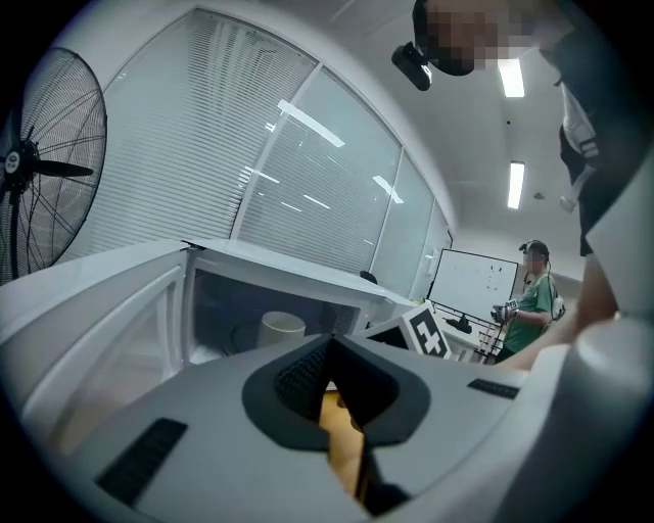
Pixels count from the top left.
Need depth of the microwave at x=267, y=271 from the camera.
1) 21.0 centimeters 2) 2.3 centimeters 3) 10.0 centimeters 4) 4.7 centimeters
1

Between the spot at pixel x=410, y=242 and the spot at pixel x=429, y=293, which is at greater depth?
1) the spot at pixel x=410, y=242 2) the spot at pixel x=429, y=293
2

Estimate the camera's range to the spot at pixel x=382, y=308.
1) 27.2 centimeters 2) 14.9 centimeters
1

